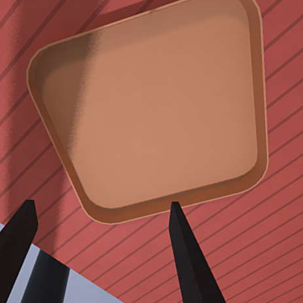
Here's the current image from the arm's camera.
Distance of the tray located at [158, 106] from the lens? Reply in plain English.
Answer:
As far as I can tell, the tray located at [158, 106] is 0.344 meters from the camera.
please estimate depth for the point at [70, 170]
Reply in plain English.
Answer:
From where the picture was taken, the point at [70, 170] is about 0.351 meters away.
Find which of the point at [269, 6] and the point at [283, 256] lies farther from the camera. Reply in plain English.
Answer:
Between the point at [269, 6] and the point at [283, 256], the object deeper in the scene is the point at [283, 256].
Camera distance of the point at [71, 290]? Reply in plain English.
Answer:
Along the camera's viewing axis, the point at [71, 290] is 1.342 meters out.
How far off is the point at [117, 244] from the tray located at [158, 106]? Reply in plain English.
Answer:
The tray located at [158, 106] and the point at [117, 244] sit about 0.259 meters from each other.
